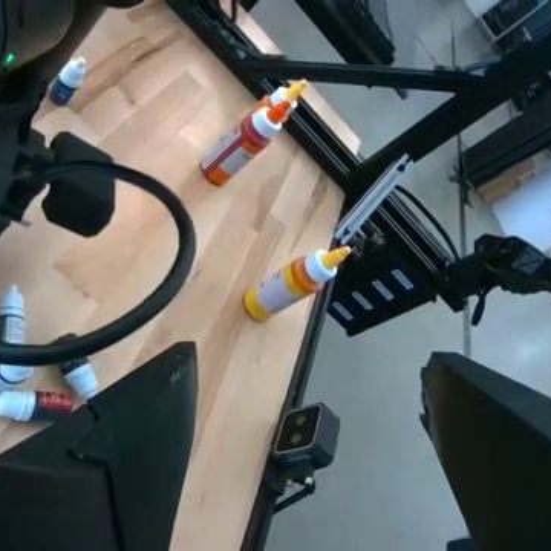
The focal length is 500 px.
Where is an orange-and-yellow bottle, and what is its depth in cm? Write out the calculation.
Location: (299, 280)
Edge pixels: (245, 309), (350, 250)
Span in pixels = sqrt((350 - 245)^2 + (309 - 250)^2) = 120 px
Physical span ≈ 11.4 cm
Depth = focal length * physical span / span in pixels = 500 * 11.4 / 120 = 47.5 cm
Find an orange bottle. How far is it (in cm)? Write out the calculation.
Location: (251, 136)
Edge pixels: (206, 177), (288, 101)
Span in pixels = sqrt((288 - 206)^2 + (177 - 101)^2) = 112 px
Physical span ≈ 11.3 cm
Depth = focal length * physical span / span in pixels = 500 * 11.3 / 112 = 50.4 cm
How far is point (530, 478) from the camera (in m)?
0.07
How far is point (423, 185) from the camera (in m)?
3.12
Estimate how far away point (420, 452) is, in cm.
197.5
